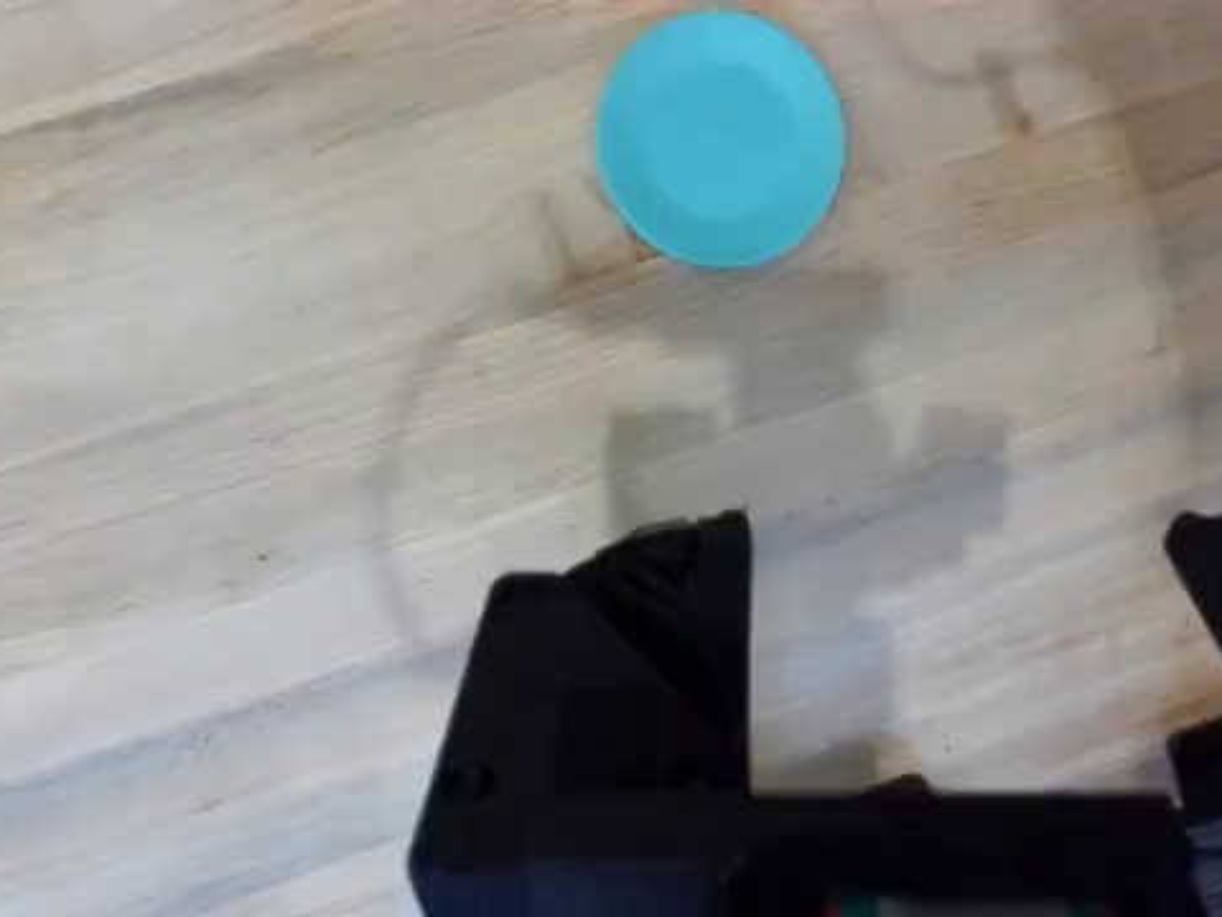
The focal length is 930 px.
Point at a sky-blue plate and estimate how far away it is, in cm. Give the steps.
Position in the image: (721, 115)
Edges: (596, 140), (843, 140)
Apparent span = 843 - 596 = 247 px
Real span: about 11.5 cm
Distance = focal length * real span / apparent span = 930 * 11.5 / 247 = 43.3 cm
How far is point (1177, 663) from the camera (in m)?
0.49
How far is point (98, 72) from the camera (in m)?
0.41
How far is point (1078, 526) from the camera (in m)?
0.47
